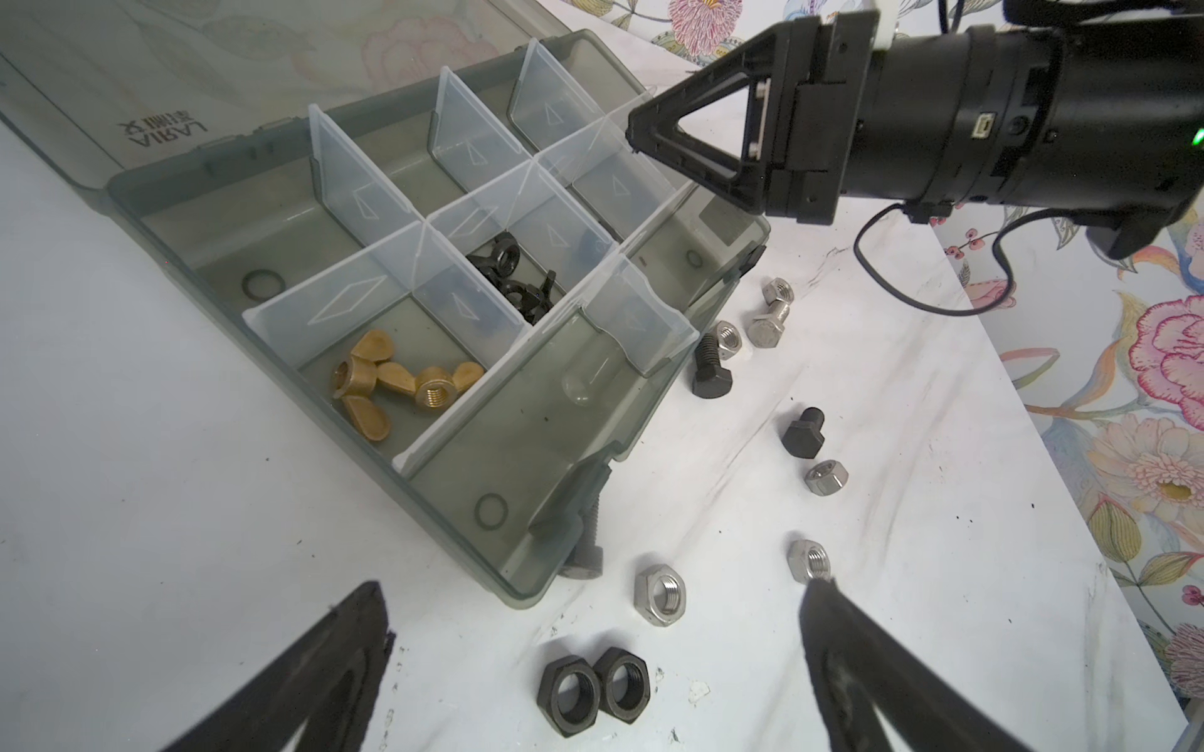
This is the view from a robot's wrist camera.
Do you know how wide the silver nut near (x=658, y=578) is in cm? Just the number.

2.7

Need depth of the black bolt near (x=712, y=377) from the camera. Report lengths in cm. Just the number.

27.1

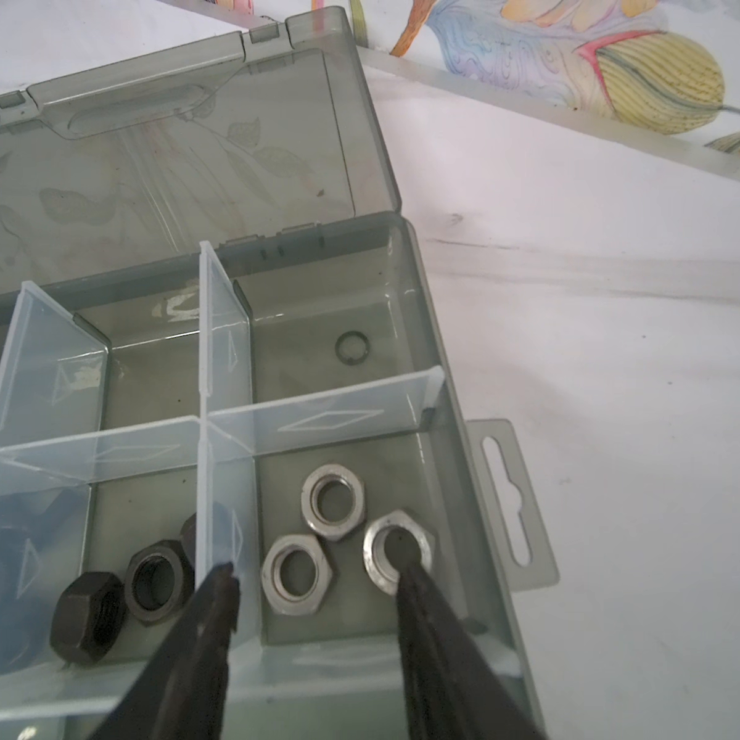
Need depth of the silver nut near (x=292, y=605) from the camera. Report lengths in cm. Just the number.

13.9

